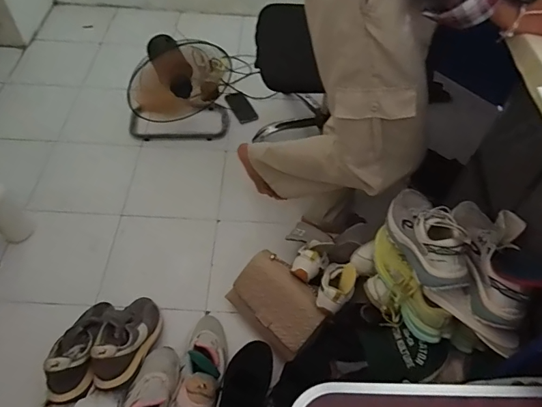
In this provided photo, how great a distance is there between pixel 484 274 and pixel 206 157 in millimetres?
990

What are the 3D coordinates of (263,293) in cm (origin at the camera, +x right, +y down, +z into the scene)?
(-1.8, 22.3, 104.0)

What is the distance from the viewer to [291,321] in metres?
1.003

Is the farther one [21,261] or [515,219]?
[21,261]

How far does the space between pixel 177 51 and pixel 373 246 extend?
877mm

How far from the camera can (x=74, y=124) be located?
5.011 feet

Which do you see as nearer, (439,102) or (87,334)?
(87,334)

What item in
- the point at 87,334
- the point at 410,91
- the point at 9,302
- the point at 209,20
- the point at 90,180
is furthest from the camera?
the point at 209,20

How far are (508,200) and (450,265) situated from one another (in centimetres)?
20.9

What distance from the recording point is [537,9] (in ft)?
2.028

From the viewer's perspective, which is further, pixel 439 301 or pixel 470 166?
pixel 470 166

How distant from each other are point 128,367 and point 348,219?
0.762 metres

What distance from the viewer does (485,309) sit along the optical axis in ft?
2.465

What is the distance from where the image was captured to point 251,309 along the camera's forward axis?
1.044 m

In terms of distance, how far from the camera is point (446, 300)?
2.619 feet

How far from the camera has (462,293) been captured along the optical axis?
0.794 meters

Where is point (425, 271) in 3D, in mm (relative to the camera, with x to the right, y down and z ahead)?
(289, 127, 788)

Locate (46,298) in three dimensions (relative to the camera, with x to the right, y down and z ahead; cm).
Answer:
(-61.2, 25.7, 114.7)

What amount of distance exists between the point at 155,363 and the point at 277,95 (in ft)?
3.690

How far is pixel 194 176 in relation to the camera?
4.745 feet

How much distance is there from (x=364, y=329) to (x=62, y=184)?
1024 millimetres

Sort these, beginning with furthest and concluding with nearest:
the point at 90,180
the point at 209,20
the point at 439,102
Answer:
the point at 209,20 → the point at 439,102 → the point at 90,180

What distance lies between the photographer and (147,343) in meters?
0.990
